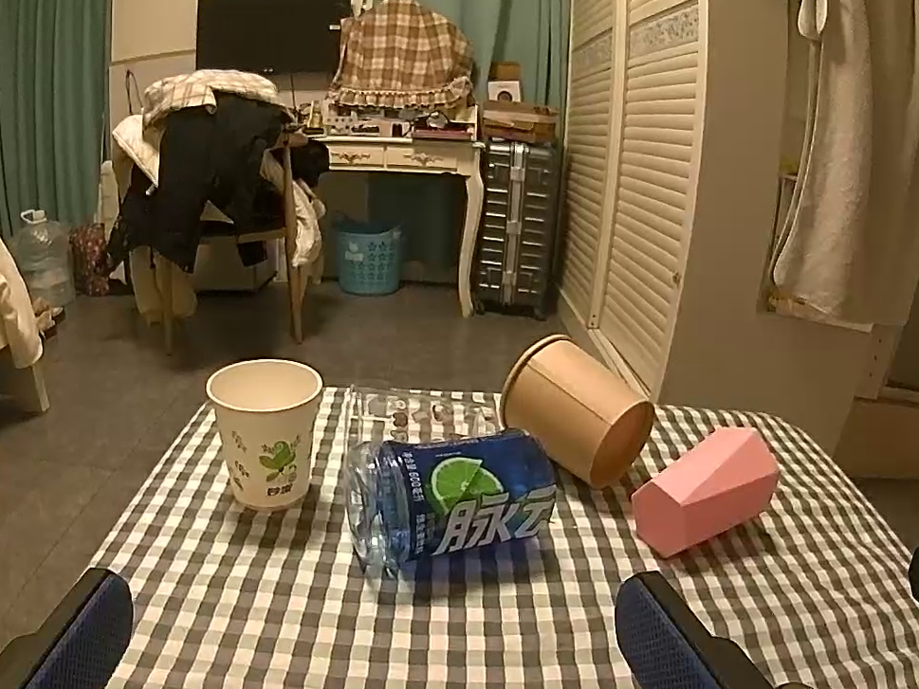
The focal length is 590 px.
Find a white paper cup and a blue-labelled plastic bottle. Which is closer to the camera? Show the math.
White paper cup: at (264, 432), depth ≈ 33.4 cm
Blue-labelled plastic bottle: at (454, 507), depth ≈ 29.8 cm
Compare the depths: 29.8 < 33.4
Closer to the camera: blue-labelled plastic bottle
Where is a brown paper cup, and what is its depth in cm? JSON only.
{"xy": [575, 409], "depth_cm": 37.2}
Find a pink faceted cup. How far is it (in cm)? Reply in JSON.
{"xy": [706, 489], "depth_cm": 30.7}
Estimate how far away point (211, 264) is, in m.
2.29
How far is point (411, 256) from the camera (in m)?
2.58
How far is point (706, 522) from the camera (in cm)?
31.0
